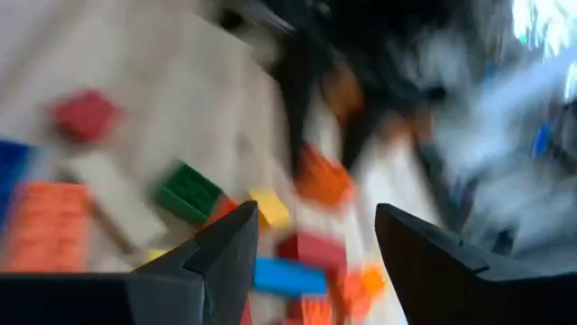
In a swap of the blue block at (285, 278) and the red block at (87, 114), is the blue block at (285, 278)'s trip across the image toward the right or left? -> left
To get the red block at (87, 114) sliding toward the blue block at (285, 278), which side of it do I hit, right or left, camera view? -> left
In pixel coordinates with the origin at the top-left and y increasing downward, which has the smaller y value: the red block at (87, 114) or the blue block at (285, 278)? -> the red block
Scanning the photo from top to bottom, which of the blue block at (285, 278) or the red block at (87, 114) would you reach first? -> the red block
